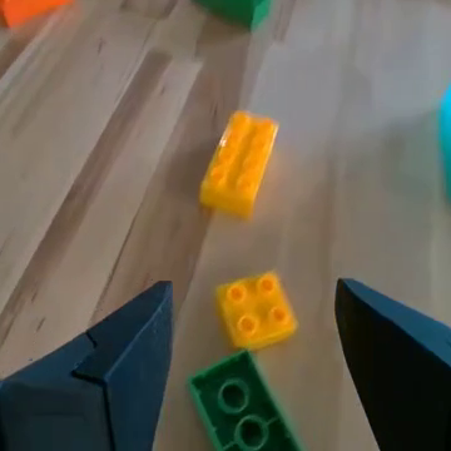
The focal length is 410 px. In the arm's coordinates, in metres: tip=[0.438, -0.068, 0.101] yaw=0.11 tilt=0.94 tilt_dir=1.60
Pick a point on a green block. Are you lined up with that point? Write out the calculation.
Green block: at (238, 401)
Spot straight below the gripper: (224, 373)
Error right in the image: about 0.007 m
Error up in the image: about -0.011 m
Image right, in the arm's axes = (cos(yaw), sin(yaw)) = (cos(0.11), sin(0.11)) = (0.994, 0.110)
Image up, in the arm's axes = (-sin(yaw), cos(yaw)) = (-0.110, 0.994)
Move = error right * image right + error up * image up = 0.007 * (0.994, 0.110) + (-0.011) * (-0.110, 0.994) = (0.008, -0.010) m
Goal = tip + move = (0.438, -0.068) + (0.008, -0.010) = (0.446, -0.078) m
Length of the move = sqrt(0.008^2 + (-0.010)^2) = 0.013 m
Lined up (within 0.02 m)? 0.013 < 0.02, so yes
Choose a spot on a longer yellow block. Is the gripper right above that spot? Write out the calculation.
Longer yellow block: at (239, 163)
Spot straight below the gripper: (224, 373)
Error right in the image: about 0.009 m
Error up in the image: about 0.122 m
Image right, in the arm's axes = (cos(yaw), sin(yaw)) = (cos(0.11), sin(0.11)) = (0.994, 0.110)
Image up, in the arm's axes = (-sin(yaw), cos(yaw)) = (-0.110, 0.994)
Move = error right * image right + error up * image up = 0.009 * (0.994, 0.110) + 0.122 * (-0.110, 0.994) = (-0.004, 0.122) m
Goal = tip + move = (0.438, -0.068) + (-0.004, 0.122) = (0.434, 0.054) m
Length of the move = sqrt((-0.004)^2 + 0.122^2) = 0.122 m
Lined up (within 0.02 m)? 0.122 >= 0.02, so no
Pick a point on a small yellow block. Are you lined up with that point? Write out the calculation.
Small yellow block: at (256, 310)
Spot straight below the gripper: (224, 373)
Error right in the image: about 0.016 m
Error up in the image: about 0.030 m
Image right, in the arm's axes = (cos(yaw), sin(yaw)) = (cos(0.11), sin(0.11)) = (0.994, 0.110)
Image up, in the arm's axes = (-sin(yaw), cos(yaw)) = (-0.110, 0.994)
Move = error right * image right + error up * image up = 0.016 * (0.994, 0.110) + 0.030 * (-0.110, 0.994) = (0.013, 0.032) m
Goal = tip + move = (0.438, -0.068) + (0.013, 0.032) = (0.451, -0.036) m
Length of the move = sqrt(0.013^2 + 0.032^2) = 0.035 m
Lined up (within 0.02 m)? 0.035 >= 0.02, so no
